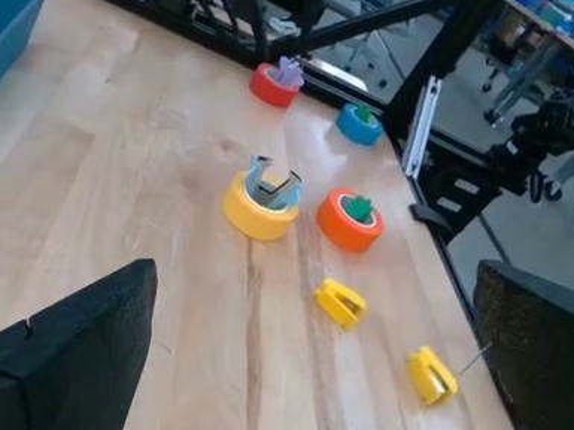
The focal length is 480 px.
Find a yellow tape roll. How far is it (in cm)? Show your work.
Location: (264, 223)
Edges: (227, 190), (285, 230)
Size in the image = sqrt((285 - 227)^2 + (230 - 190)^2) = 70 px
Real size: about 5.8 cm
Depth = focal length * real size / size in the image = 480 * 5.8 / 70 = 39.8 cm
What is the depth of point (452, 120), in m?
3.563
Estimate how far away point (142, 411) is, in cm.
25.0
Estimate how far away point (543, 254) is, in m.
2.797
